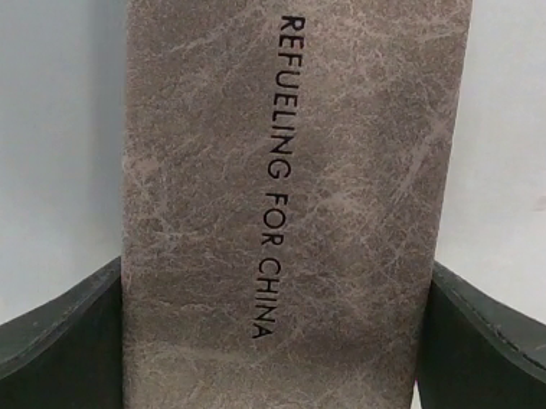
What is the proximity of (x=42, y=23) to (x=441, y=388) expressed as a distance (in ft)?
0.43

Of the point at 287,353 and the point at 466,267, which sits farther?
the point at 466,267

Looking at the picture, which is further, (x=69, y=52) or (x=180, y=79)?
(x=69, y=52)

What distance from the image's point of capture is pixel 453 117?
0.362 ft

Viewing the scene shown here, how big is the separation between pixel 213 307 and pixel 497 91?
3.56 inches

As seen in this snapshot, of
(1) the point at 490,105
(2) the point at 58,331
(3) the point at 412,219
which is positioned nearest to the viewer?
(2) the point at 58,331

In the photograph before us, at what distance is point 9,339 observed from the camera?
0.300 ft

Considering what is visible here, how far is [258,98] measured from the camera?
110mm

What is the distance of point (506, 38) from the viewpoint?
14.1cm

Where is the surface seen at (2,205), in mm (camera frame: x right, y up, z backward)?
(-75, 0, -156)

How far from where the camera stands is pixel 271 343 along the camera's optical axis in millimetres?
122

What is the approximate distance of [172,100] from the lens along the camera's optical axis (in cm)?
11.1

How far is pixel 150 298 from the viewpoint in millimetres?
120

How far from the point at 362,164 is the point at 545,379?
0.05 meters

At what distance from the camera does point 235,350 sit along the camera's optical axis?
0.12m

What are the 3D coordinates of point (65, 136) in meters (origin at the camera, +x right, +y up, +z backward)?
(-0.056, 0.018, -0.151)

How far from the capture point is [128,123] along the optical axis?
0.367ft

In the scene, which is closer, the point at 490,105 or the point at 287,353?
the point at 287,353

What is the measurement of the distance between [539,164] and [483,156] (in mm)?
15

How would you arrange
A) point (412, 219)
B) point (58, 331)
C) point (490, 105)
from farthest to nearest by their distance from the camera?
1. point (490, 105)
2. point (412, 219)
3. point (58, 331)

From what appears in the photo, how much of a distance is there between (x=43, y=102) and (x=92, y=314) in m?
0.07

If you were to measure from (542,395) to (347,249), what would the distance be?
0.167 feet

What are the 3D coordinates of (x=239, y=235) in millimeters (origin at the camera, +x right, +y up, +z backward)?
(-7, -6, -116)
